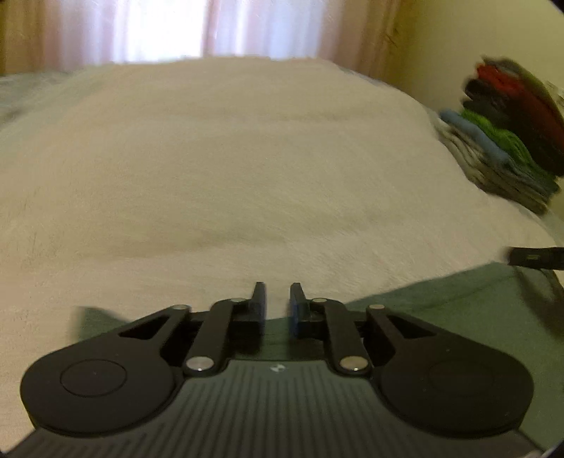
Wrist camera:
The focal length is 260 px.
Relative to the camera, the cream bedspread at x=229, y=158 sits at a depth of 29.2 centimetres.
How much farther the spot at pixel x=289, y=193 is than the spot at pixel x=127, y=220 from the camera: 6.0 centimetres.
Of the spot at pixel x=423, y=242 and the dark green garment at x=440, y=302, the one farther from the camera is the spot at pixel x=423, y=242.
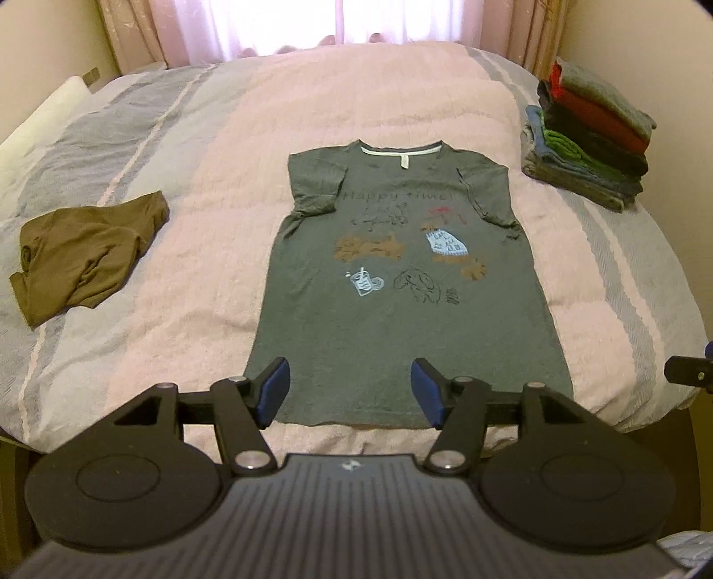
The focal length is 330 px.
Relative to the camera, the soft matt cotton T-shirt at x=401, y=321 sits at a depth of 47.0 centimetres.
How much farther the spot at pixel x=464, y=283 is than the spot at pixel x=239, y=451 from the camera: 43.7 centimetres.
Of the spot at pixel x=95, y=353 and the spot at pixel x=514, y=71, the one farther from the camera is the spot at pixel x=514, y=71.
